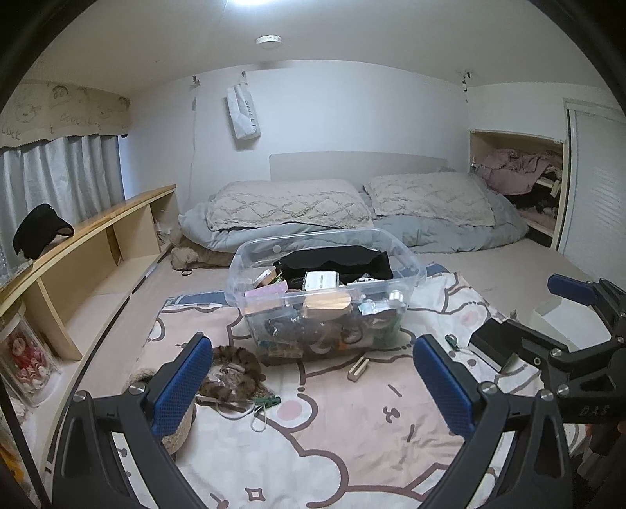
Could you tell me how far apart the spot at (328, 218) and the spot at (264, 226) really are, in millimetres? 250 millimetres
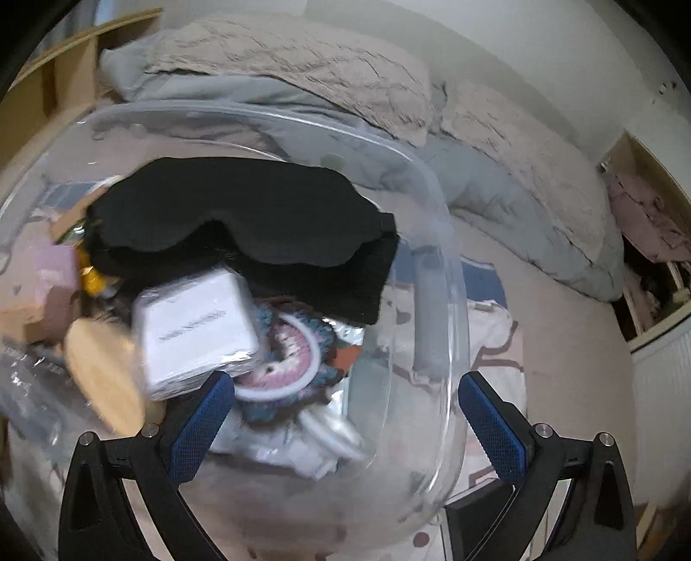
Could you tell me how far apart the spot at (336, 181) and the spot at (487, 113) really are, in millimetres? 580 millimetres
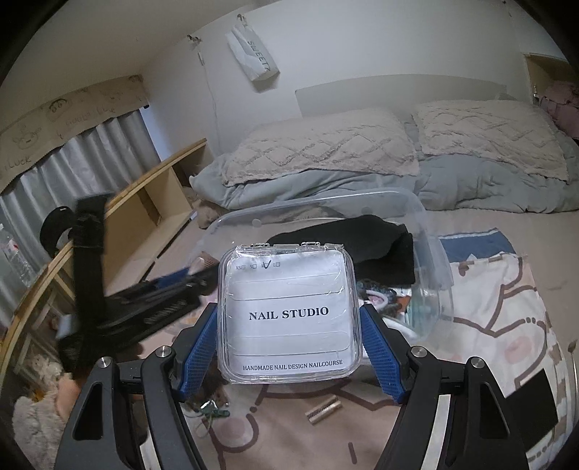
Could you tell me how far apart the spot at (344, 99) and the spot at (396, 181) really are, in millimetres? 553 millimetres
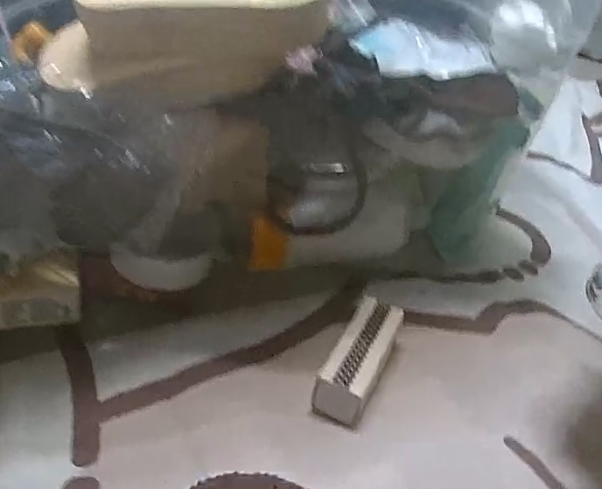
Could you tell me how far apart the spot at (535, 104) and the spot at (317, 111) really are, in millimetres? 111 millimetres
